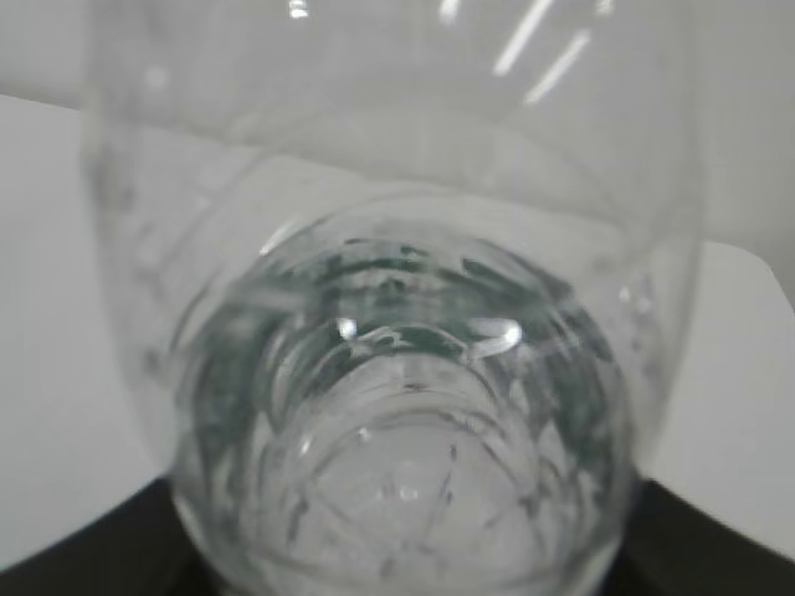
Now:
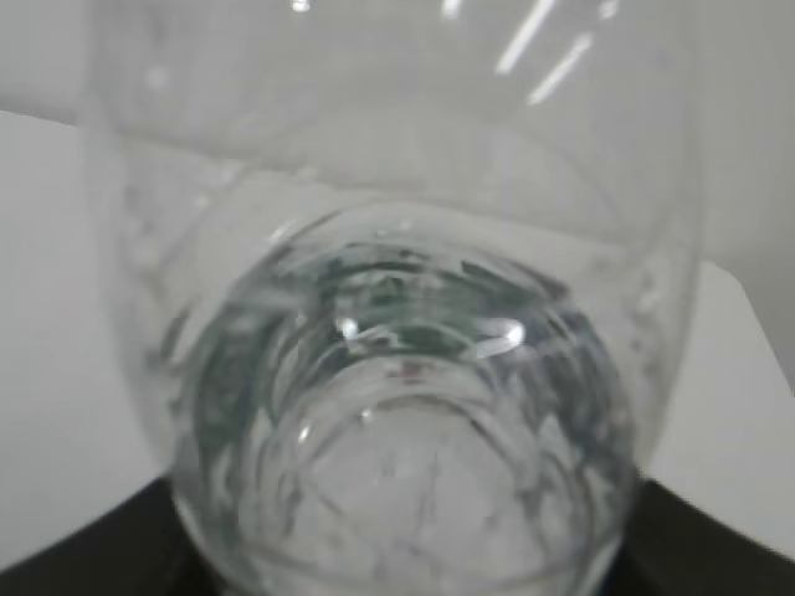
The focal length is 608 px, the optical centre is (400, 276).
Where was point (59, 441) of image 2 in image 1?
[47, 437]
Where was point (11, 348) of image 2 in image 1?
out of view
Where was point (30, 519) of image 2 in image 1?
[16, 521]
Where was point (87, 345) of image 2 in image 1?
[79, 336]
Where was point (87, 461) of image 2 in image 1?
[78, 458]
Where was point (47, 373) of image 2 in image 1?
[37, 365]
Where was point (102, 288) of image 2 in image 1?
[96, 276]
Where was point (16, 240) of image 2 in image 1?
[7, 227]
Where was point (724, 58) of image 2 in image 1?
[752, 27]
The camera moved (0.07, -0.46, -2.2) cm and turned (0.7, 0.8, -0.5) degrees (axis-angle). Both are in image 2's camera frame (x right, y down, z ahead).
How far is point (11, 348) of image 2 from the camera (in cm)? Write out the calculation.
Match in image 1: out of view, so can't triangulate
Depth ≈ 34.7 cm
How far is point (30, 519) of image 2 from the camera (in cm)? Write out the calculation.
Match in image 1: (16, 521)
Lens distortion: small
With the camera's turn undone = (16, 521) rotated by (-0.7, -0.8, 0.5) degrees = (0, 528)
Parallax in x = 0 − 30 = -30 px
Pixels from centre = 0 − 400 = -400 px
Depth = (focal length × move right − pixels from centre × move ahead) / parallax = (608 × 0.07 − (-400) × (-2.2)) / (-30) = (42.56 − 880) / (-30) = -837.44 / (-30) = 27.9 cm
